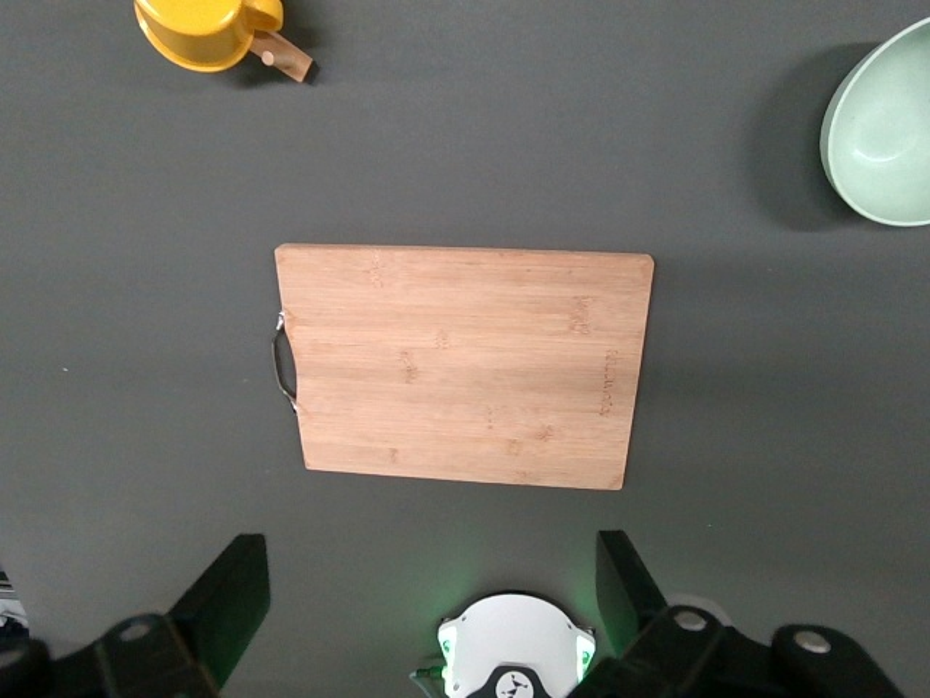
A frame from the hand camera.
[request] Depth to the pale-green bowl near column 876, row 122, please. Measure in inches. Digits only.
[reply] 16.4
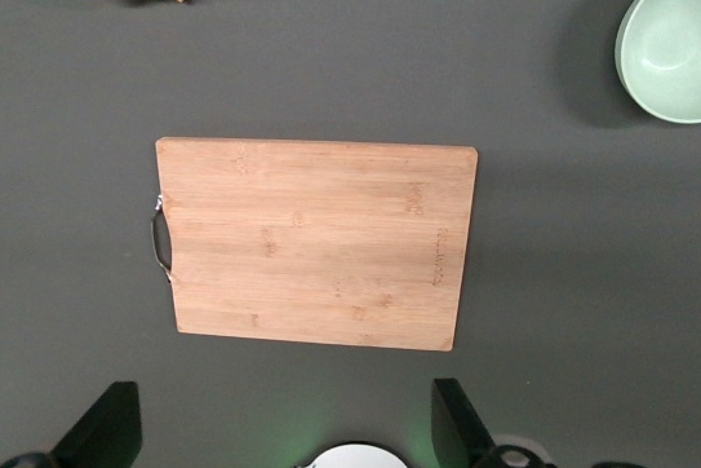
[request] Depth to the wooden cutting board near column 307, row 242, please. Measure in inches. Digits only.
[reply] 21.6
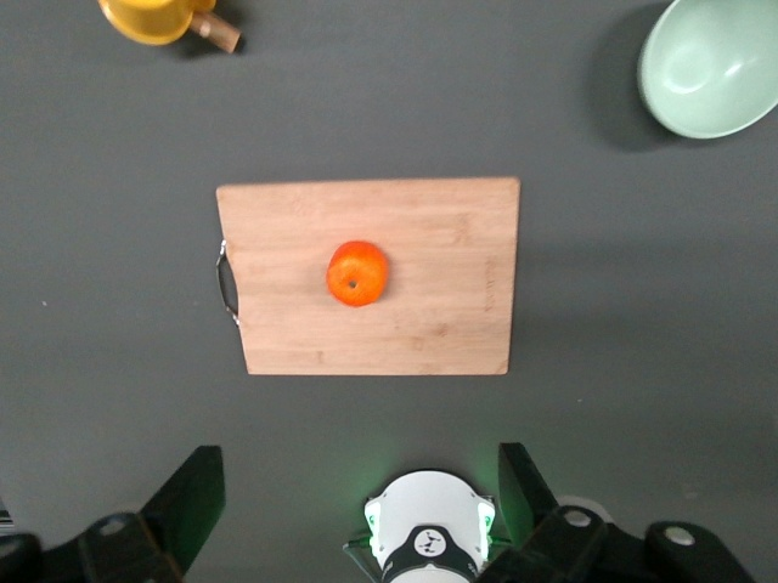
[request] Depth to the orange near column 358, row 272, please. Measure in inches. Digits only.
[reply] 19.2
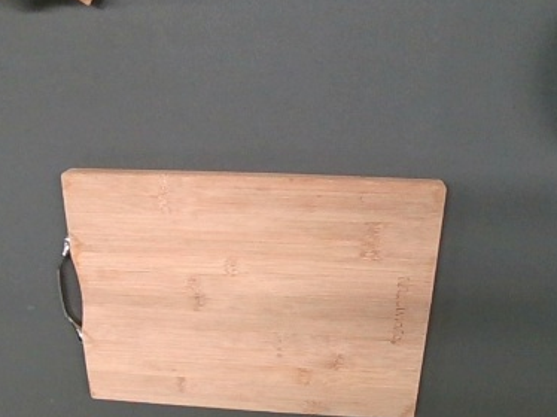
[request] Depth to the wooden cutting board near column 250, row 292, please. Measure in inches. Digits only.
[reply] 20.9
